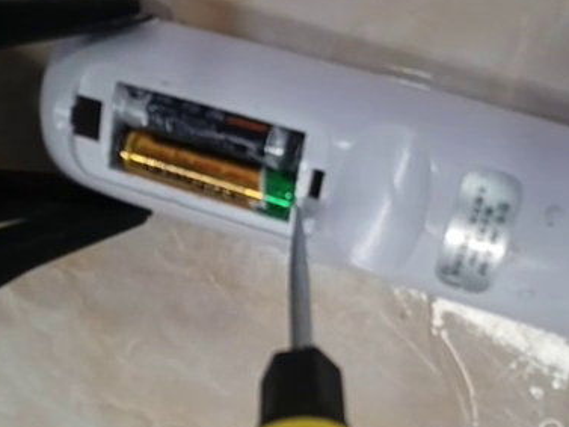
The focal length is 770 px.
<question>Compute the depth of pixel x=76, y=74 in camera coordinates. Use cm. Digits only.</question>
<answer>17.3</answer>
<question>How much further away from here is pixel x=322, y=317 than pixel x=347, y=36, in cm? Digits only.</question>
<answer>2.8</answer>
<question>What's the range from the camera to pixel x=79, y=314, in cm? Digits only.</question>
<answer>22.4</answer>
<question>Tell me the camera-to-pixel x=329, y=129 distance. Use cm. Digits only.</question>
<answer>15.7</answer>
